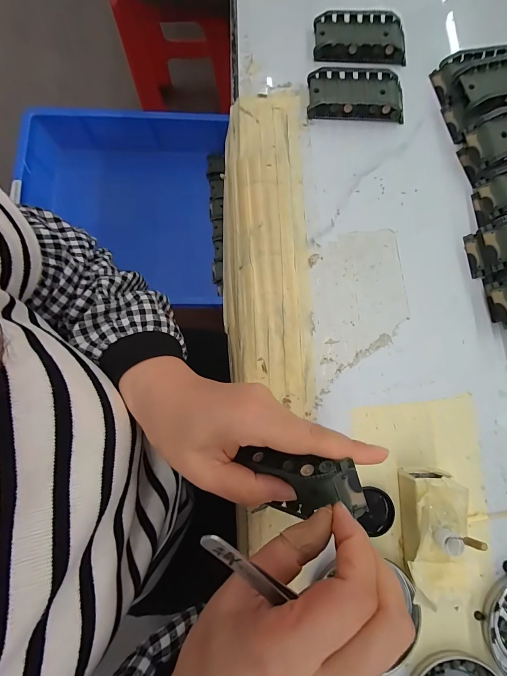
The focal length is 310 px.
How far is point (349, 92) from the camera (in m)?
0.303
